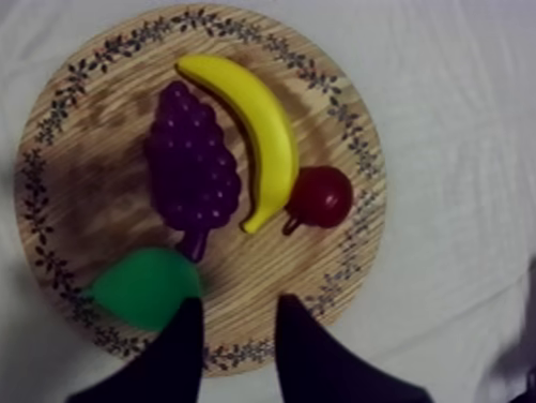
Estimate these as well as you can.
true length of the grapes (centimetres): 11.0
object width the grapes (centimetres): 6.7
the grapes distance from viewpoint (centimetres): 30.5
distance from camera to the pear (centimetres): 30.4
